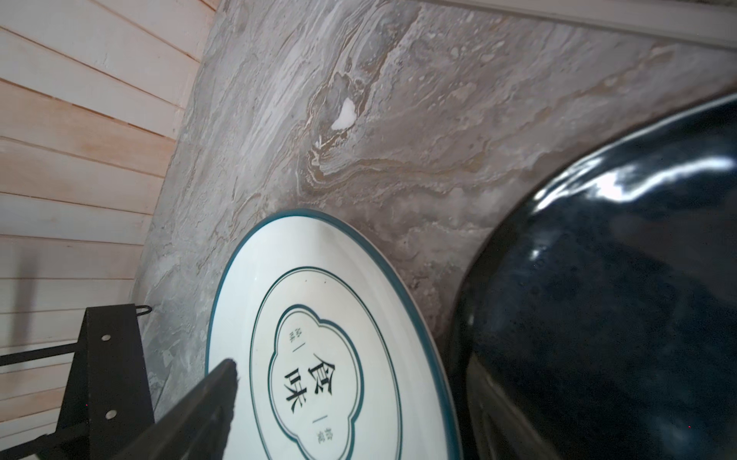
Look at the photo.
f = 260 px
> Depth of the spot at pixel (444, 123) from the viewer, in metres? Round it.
0.13 metres
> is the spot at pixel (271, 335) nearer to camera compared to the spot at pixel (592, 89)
no
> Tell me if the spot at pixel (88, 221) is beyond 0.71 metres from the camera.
no
